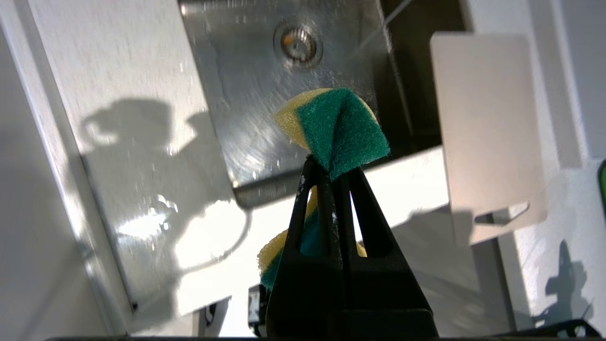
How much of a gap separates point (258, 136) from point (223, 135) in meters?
0.07

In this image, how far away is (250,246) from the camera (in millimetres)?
405

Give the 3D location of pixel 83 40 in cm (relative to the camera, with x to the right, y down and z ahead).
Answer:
(-25.2, -15.4, 35.1)

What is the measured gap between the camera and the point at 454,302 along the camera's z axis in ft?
2.74

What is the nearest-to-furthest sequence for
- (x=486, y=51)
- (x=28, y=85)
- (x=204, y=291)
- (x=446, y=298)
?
(x=28, y=85), (x=204, y=291), (x=486, y=51), (x=446, y=298)

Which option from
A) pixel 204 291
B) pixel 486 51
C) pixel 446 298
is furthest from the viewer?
pixel 446 298

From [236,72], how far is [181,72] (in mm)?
244

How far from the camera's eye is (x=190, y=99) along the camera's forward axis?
39.2 cm

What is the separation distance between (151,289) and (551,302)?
74.4cm

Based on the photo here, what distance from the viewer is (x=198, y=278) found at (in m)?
0.39

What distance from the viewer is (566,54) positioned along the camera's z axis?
0.58 meters

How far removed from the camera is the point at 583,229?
0.67 m

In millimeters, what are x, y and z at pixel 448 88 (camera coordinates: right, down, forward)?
(251, -150, 534)

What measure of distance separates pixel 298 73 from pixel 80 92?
42.1cm

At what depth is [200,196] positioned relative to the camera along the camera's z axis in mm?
388

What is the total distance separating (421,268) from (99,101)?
898mm

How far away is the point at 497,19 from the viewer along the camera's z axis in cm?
57.7

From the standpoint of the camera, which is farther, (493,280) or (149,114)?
(493,280)

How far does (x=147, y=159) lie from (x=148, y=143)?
19 millimetres

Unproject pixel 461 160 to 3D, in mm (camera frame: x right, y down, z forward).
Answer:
(278, -26, 542)

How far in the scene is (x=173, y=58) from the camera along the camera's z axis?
1.268 ft

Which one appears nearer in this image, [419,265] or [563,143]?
[563,143]

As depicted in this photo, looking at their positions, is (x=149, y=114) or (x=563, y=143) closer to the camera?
(x=149, y=114)
